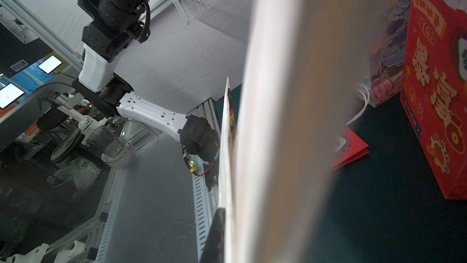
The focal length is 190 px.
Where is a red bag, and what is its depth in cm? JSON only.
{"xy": [444, 79], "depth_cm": 24.5}
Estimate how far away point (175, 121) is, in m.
0.51
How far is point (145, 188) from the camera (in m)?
0.67
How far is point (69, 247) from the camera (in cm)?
68.2
